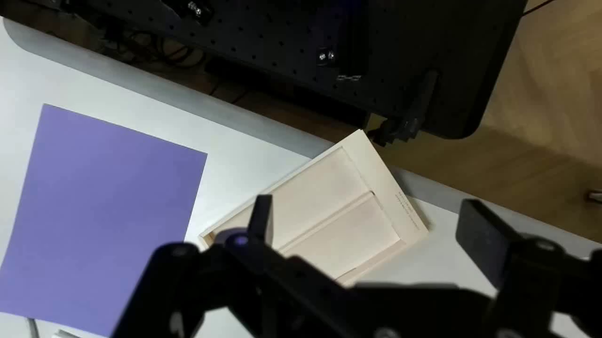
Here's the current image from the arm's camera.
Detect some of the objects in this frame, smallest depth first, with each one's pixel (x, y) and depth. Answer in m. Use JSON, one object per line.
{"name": "black perforated board", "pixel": [468, 42], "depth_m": 0.507}
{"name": "wooden box", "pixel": [343, 211], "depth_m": 0.522}
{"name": "purple paper sheet", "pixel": [98, 197], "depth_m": 0.529}

